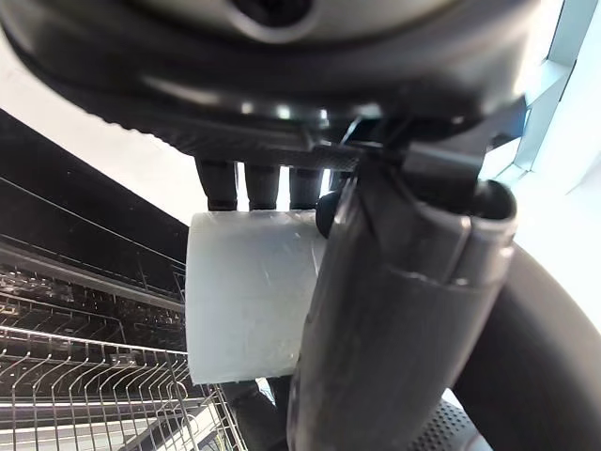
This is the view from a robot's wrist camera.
[request] From where the camera sits, does point column 486, row 423 lie nearer than point column 219, row 312?
[reply] Yep.
[request] At what distance from the camera does point column 226, row 69 appear, in metres? Roughly is fine. Leave out the unit.
[reply] 0.05
[request] camera-to-point column 252, row 333 minus camera-to-point column 433, row 409, in metres? Roughly is fine. Leave out the unit.
[reply] 0.03
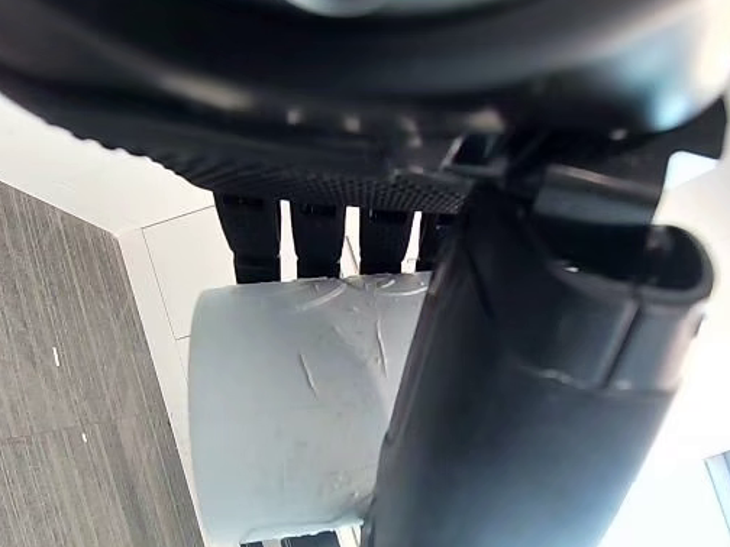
[request] From where the camera sits, does point column 259, row 249 lie nearer than point column 490, row 453?
[reply] Nope.
[request] At what distance from the camera does point column 410, row 447 appear, in metres? Roughly is fine. Leave out the unit.
[reply] 0.06
[request] camera-to-point column 322, row 229 minus camera-to-point column 548, row 384, in metres? Roughly is fine. Leave out the unit.
[reply] 0.09
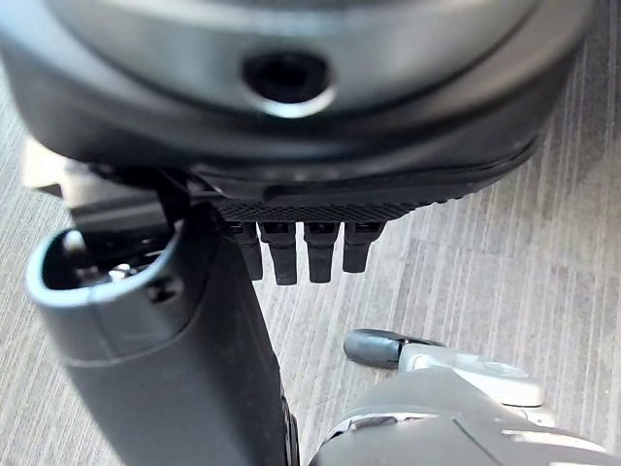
[request] From where the camera sits, does point column 319, row 269 lie nearer than point column 252, row 342?
[reply] Nope.
[request] At what distance from the camera does point column 530, row 83 appear, in metres? Roughly is fine. Leave out the unit.
[reply] 0.05
[request] camera-to-point column 503, row 321 minus camera-to-point column 288, row 188, in metres? Roughly is fine. Leave out the unit.
[reply] 0.47
